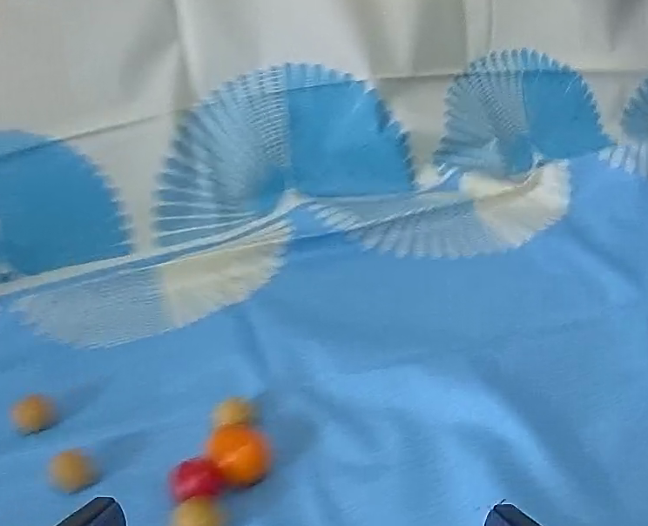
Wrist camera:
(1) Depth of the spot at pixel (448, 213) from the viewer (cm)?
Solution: 61.7 cm
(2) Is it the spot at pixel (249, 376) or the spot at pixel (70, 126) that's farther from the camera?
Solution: the spot at pixel (70, 126)
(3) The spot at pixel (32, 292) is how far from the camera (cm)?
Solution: 57.5 cm
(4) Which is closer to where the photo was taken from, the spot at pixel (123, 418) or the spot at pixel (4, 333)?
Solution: the spot at pixel (123, 418)
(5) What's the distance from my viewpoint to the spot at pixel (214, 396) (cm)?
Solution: 43.7 cm
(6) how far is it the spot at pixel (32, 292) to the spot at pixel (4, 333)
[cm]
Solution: 5.7 cm
